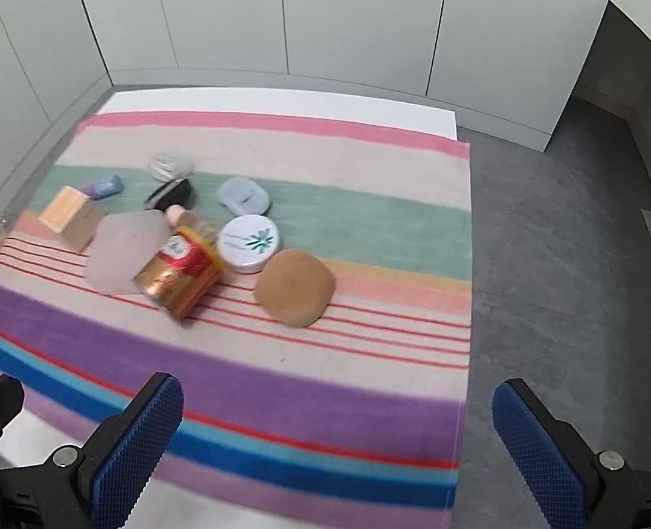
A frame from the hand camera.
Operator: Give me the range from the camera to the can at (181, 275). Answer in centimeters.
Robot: 27.1 cm.
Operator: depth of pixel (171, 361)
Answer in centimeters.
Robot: 28.3 cm.
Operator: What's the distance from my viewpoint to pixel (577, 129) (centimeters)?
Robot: 115.7 cm.
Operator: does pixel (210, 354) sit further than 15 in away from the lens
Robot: No.
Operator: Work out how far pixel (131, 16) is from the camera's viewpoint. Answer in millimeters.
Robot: 1033 mm.
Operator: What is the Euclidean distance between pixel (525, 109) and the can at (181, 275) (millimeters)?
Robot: 1118 mm.
